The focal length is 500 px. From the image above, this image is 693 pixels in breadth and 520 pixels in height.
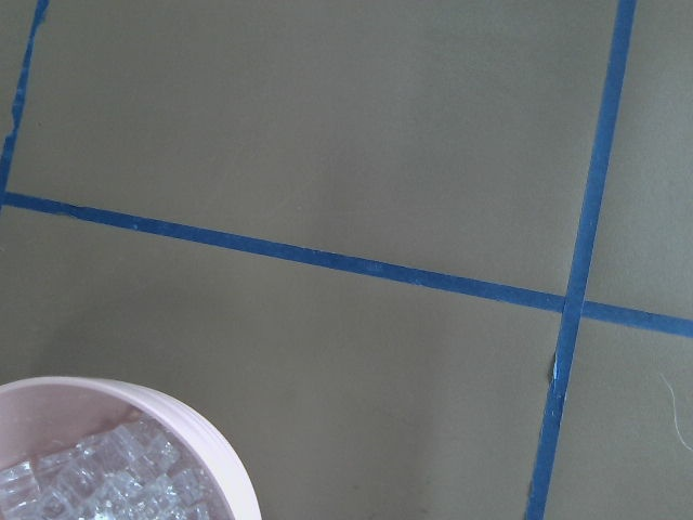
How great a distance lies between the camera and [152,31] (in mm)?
354

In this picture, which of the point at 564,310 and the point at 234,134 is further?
the point at 234,134

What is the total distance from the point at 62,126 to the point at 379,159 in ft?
0.760

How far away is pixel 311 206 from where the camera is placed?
1.077ft

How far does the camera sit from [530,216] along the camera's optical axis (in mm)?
306

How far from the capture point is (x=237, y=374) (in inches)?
12.92

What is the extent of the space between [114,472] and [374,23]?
1.048ft

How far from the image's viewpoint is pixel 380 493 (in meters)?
0.309

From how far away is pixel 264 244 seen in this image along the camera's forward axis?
0.331 meters

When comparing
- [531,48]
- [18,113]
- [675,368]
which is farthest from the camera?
[18,113]

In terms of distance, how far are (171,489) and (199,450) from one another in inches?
2.85

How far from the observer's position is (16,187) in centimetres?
36.3

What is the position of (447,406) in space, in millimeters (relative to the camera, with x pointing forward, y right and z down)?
(307, 61, 91)

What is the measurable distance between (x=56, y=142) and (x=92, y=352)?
0.153 metres

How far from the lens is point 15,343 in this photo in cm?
35.5

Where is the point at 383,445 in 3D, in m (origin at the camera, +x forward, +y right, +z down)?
(0.311, 0.022, 0.116)

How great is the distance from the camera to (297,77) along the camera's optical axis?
335 millimetres

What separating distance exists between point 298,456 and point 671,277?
0.250m

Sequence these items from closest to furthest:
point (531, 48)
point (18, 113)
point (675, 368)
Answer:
point (675, 368) < point (531, 48) < point (18, 113)

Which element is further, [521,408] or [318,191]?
[318,191]

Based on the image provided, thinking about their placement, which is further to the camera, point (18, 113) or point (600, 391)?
point (18, 113)

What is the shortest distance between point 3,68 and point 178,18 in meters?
0.141

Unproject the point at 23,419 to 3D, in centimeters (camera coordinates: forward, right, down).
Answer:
(28.6, -18.6, 9.3)
